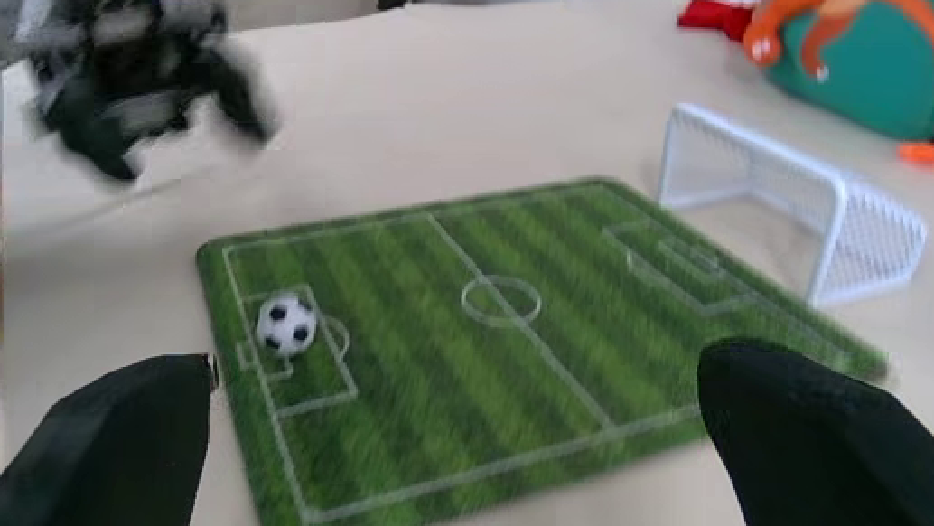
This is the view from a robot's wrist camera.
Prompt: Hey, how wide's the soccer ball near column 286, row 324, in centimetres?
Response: 2.2

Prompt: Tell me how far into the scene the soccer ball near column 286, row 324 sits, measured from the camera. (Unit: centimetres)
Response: 26.0

